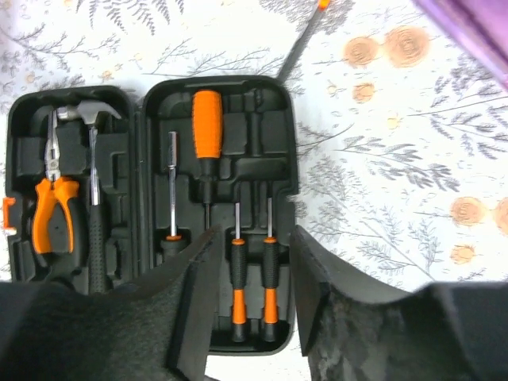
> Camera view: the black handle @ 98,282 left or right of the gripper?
Left.
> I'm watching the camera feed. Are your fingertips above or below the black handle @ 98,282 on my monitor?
Above.
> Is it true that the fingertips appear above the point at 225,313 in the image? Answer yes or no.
Yes.
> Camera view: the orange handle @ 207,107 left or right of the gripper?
Left.
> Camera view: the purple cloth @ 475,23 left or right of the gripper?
Right.
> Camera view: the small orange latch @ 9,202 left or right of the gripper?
Left.
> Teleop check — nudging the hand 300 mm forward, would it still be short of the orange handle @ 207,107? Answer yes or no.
No.
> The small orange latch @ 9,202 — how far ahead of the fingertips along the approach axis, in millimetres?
Roughly 116 mm.
